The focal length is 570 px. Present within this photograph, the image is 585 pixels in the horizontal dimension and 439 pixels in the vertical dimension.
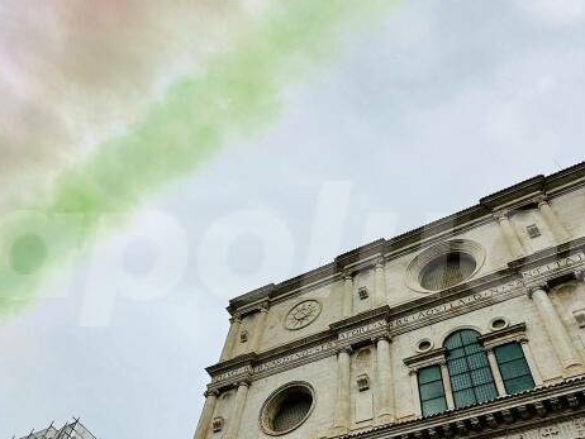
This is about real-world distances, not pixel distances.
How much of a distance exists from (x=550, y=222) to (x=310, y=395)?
10239 millimetres

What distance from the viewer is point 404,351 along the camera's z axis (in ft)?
61.3

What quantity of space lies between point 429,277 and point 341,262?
163 inches

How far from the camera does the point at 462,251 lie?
2178 cm

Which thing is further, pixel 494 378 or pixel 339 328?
pixel 339 328

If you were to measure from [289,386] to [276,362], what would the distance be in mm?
1647

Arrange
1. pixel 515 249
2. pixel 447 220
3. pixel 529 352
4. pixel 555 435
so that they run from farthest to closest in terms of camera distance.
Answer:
pixel 447 220 > pixel 515 249 > pixel 529 352 > pixel 555 435

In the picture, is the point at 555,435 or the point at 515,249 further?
the point at 515,249

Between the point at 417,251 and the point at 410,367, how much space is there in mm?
6512

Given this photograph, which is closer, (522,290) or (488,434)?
(488,434)

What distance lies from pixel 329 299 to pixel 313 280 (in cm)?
178

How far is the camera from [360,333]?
65.7 ft

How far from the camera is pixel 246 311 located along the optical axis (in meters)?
26.1

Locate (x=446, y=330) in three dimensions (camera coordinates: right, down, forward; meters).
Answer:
(4.94, 3.70, 18.45)

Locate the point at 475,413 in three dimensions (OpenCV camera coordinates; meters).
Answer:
(4.46, 4.82, 13.92)

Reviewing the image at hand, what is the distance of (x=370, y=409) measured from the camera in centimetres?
1724

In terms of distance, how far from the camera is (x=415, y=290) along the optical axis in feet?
70.2

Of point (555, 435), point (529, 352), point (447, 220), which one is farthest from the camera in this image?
point (447, 220)

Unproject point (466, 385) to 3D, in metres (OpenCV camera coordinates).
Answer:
(5.01, 4.89, 16.47)

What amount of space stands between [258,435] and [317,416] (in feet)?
7.53

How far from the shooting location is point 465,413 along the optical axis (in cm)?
1413

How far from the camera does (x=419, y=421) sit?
47.6 ft

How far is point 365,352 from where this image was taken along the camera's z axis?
19542 millimetres
